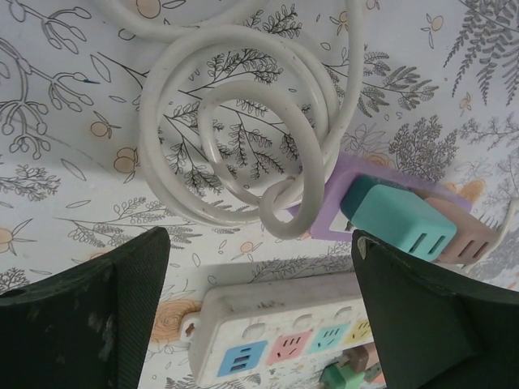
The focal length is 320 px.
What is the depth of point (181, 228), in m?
0.186
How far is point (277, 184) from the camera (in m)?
0.174
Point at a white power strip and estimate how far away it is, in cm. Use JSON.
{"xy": [251, 327], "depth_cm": 21.6}
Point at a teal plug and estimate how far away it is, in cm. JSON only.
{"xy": [390, 212], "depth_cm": 15.6}
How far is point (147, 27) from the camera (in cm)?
12.2
